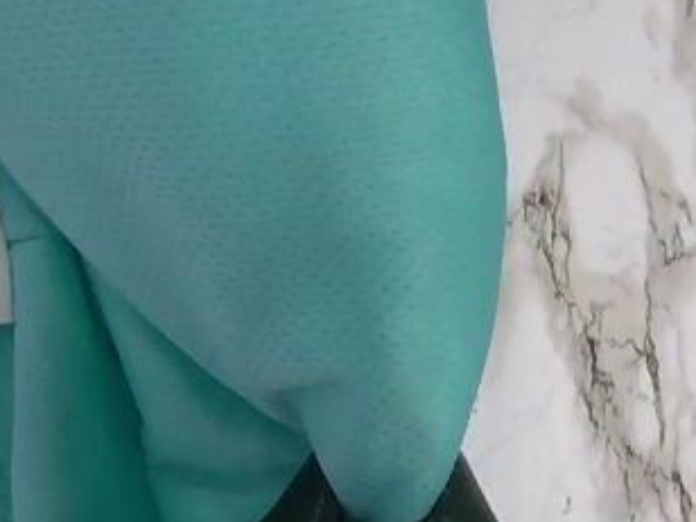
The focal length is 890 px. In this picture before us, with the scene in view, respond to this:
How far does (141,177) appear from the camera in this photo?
4.15 inches

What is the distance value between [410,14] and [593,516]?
0.543ft

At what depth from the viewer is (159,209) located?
0.106 metres

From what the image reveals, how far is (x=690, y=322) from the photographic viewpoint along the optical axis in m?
0.233

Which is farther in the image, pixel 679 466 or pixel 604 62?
pixel 679 466

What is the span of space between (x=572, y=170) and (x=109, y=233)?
126mm

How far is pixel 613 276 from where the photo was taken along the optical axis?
216 millimetres

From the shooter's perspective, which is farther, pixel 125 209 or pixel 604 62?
pixel 604 62

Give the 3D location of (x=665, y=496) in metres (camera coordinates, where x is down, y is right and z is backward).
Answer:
(0.066, 0.090, -0.237)

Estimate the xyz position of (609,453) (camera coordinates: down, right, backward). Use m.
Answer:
(0.050, 0.068, -0.223)

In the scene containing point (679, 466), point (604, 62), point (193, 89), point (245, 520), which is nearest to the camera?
point (193, 89)

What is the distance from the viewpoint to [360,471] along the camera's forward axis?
10.7cm

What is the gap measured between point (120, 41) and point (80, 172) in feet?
0.055

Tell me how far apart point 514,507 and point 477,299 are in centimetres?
11.7

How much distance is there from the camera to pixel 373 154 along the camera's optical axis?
10.0 centimetres

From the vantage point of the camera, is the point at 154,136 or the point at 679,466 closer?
the point at 154,136

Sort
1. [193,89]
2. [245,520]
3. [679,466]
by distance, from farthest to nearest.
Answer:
[679,466], [245,520], [193,89]

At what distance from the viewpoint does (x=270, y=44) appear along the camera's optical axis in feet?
0.323

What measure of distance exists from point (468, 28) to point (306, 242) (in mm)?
31

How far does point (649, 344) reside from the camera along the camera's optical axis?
0.226 meters

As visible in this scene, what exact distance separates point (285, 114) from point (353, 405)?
0.034m

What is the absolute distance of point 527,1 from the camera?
0.194 metres

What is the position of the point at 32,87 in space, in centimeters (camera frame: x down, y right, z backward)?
(-1.9, -3.6, -10.7)
